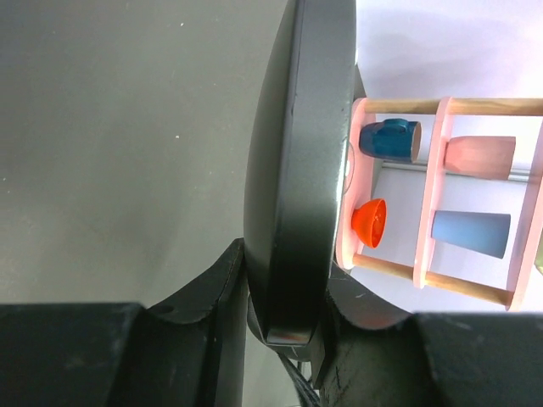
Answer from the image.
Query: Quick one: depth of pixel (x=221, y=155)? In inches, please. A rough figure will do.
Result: It's about 16 inches away.
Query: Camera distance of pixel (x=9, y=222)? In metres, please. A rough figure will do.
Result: That's 0.22 metres.
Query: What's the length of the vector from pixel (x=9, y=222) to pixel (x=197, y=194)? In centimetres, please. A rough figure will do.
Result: They're about 18 centimetres apart.
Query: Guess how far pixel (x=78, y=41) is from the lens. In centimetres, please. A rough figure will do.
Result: Approximately 24 centimetres.
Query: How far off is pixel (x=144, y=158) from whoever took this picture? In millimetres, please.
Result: 305 millimetres.
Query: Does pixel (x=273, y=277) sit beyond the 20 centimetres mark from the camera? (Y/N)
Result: N
